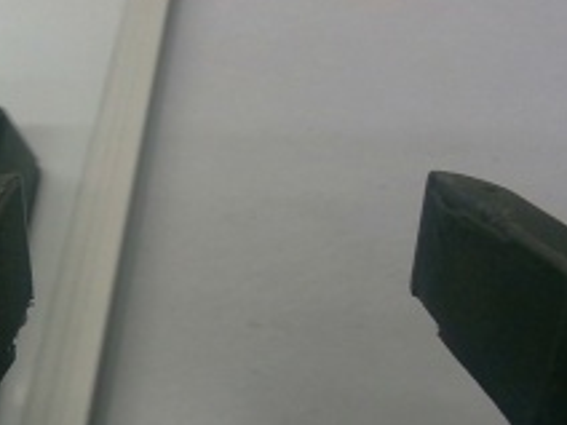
Q: What depth would a depth sensor at the camera report for the spot at pixel column 204, row 137? (in centimeters)
A: Its depth is about 18.2 cm.
Q: Work out how far the spot at pixel column 488, row 62 is from the camera's viewpoint. (in centimeters)
A: Looks like 19.9 cm.
Q: Report the depth value at the spot at pixel column 209, row 223. (in centimeters)
A: The depth is 16.6 cm.
Q: For this image, determine the depth of the spot at pixel column 330, row 6. (in centimeters)
A: It's 21.4 cm away.
Q: Based on this photo, what's the distance between the spot at pixel column 488, row 62 and the spot at pixel column 381, row 239? (in centimeters)
A: About 7.5 cm, straight-line.
Q: What's the distance to the spot at pixel column 81, row 260 from the camera position? (in centimeters)
A: 15.2 cm, roughly.
